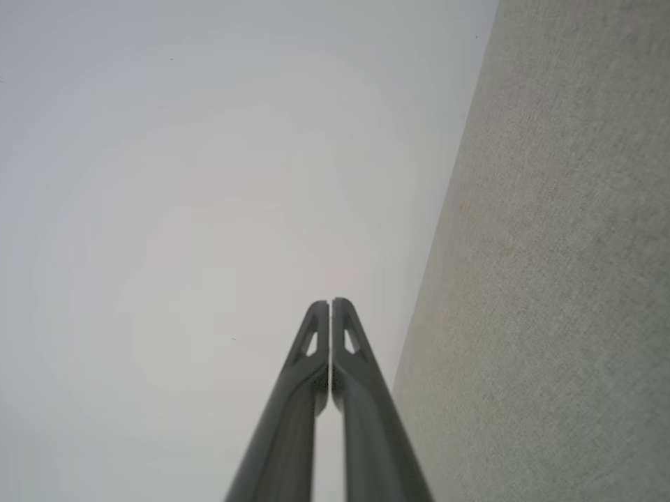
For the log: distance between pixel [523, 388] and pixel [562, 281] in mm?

The Euclidean distance from pixel [523, 388] to pixel [562, 281] measures 74 millimetres.

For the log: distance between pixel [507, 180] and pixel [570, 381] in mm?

The Euclidean distance from pixel [507, 180] to pixel [570, 381] measures 137 millimetres.

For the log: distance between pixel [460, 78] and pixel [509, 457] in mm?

The Euclidean distance from pixel [460, 78] to pixel [509, 457] measures 464 millimetres.

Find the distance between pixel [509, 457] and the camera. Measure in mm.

From the look of it, pixel [509, 457] is 225 millimetres from the camera.

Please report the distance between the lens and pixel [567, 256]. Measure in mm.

The distance between the lens and pixel [567, 256] is 182 millimetres.

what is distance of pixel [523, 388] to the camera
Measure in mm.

From the lens, pixel [523, 388] is about 213 millimetres away.

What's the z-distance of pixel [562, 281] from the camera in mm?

From where the picture was taken, pixel [562, 281] is about 185 millimetres away.

